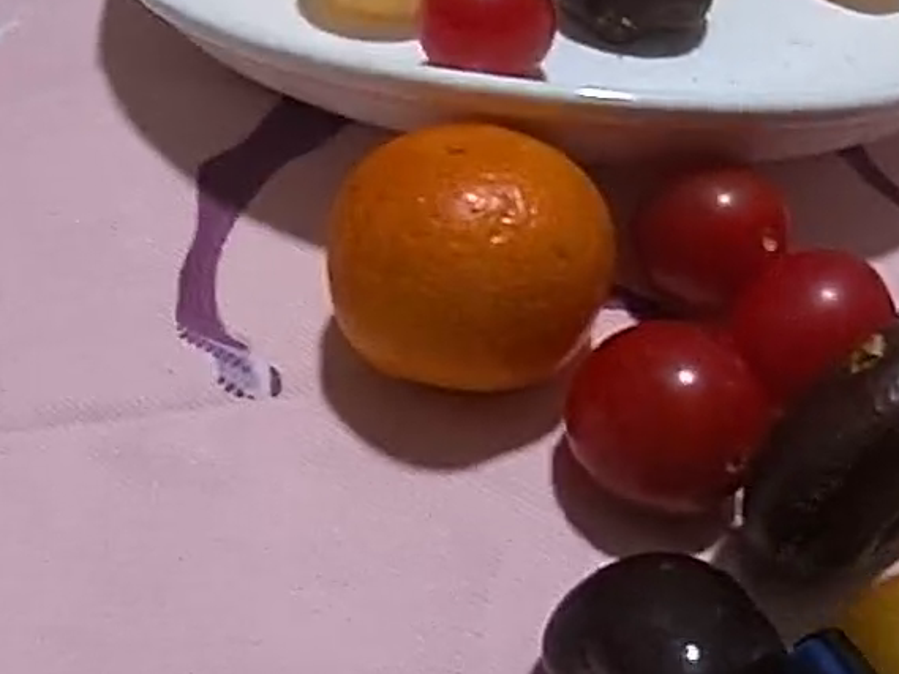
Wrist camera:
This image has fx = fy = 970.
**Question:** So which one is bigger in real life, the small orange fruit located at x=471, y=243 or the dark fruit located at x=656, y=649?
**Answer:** The small orange fruit

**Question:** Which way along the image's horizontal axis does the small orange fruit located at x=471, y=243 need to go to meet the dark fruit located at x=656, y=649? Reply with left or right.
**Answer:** Right

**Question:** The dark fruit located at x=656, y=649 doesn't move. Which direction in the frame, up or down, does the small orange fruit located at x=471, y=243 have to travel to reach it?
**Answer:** Down

